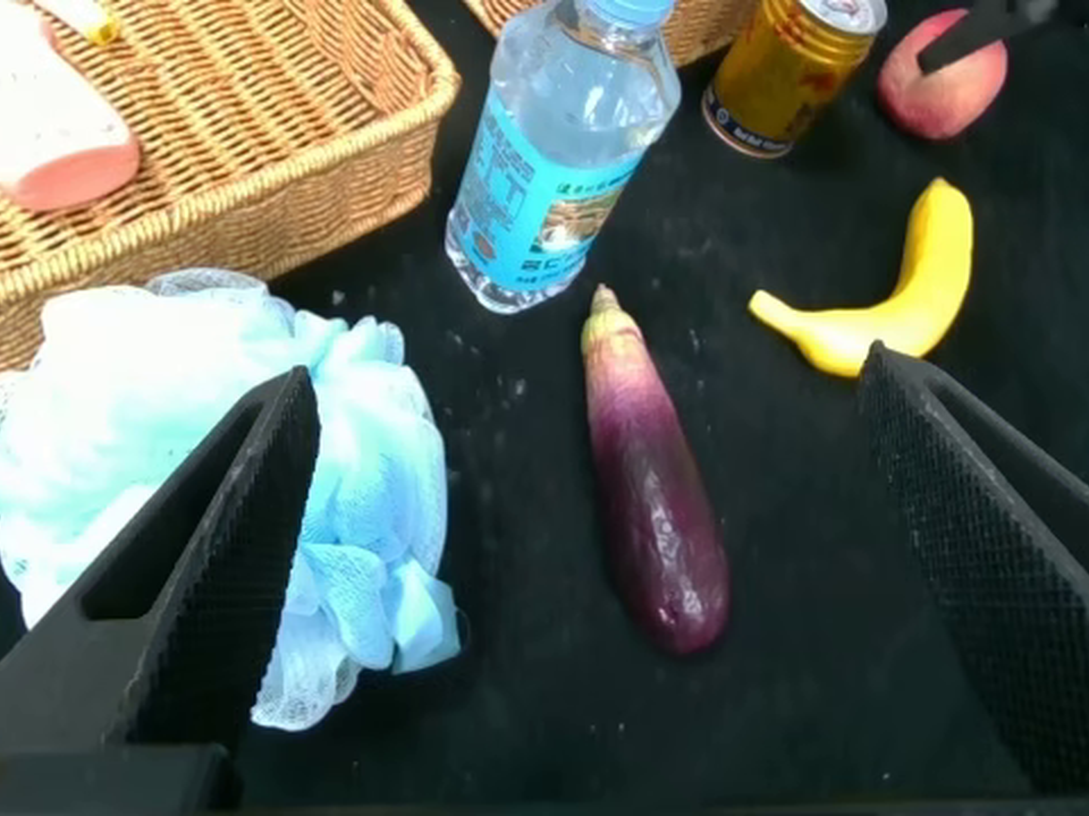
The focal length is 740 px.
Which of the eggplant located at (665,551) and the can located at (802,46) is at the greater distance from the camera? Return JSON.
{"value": "can"}
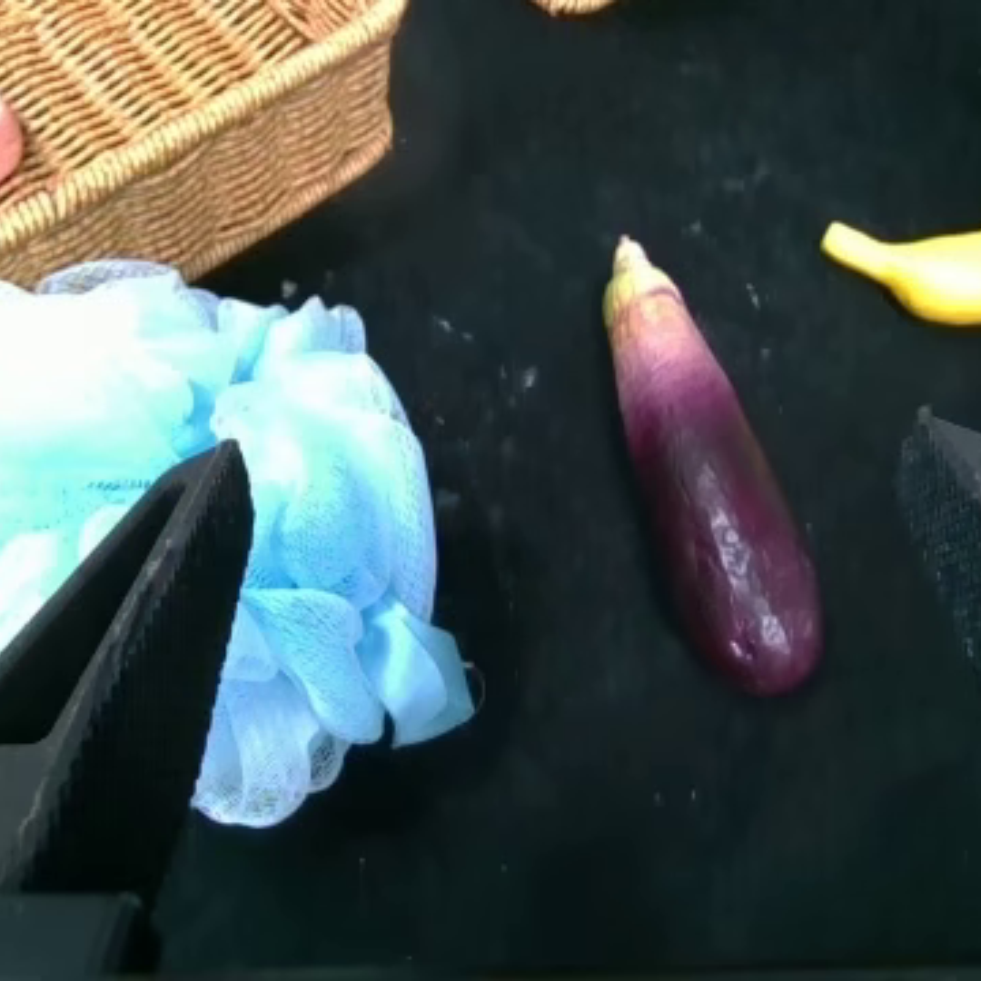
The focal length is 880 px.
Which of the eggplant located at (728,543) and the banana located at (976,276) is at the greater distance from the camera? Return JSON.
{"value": "banana"}
